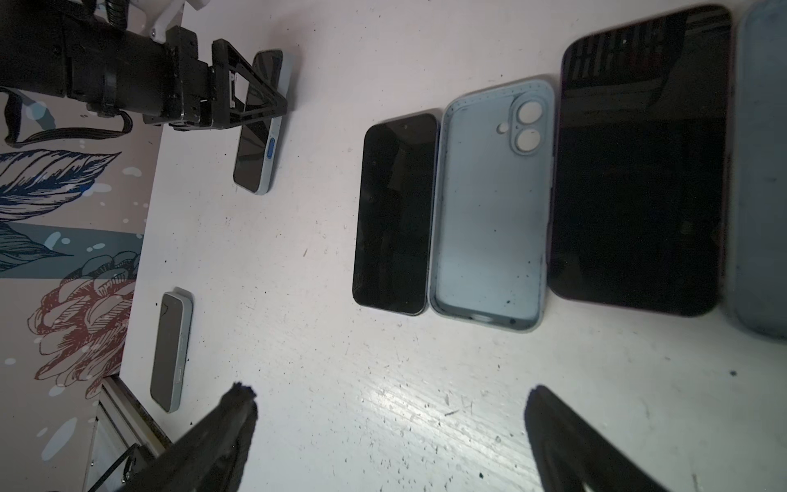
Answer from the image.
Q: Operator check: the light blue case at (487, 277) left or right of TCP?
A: right
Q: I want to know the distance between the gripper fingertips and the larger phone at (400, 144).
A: approx. 18 cm
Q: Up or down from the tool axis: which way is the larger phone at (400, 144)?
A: up
